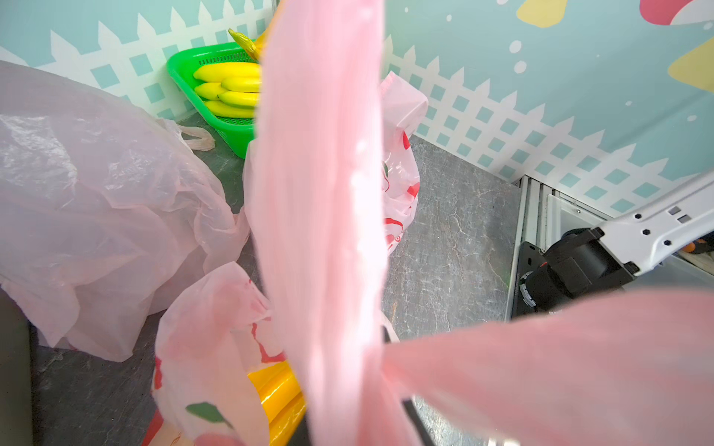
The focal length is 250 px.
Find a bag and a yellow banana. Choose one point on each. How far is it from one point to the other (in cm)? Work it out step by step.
Bag: at (117, 220), depth ≈ 21.1 cm
Yellow banana: at (206, 90), depth ≈ 50.1 cm
Difference across the image ≈ 26.2 cm
Depth difference = 50.1 - 21.1 = 29.0 cm
Total distance = sqrt(difference across the image^2 + depth difference^2) = sqrt(26.2^2 + 29.0^2) = 39.1 cm
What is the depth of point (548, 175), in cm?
61.0
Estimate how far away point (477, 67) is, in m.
0.539
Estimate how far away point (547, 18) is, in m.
0.445
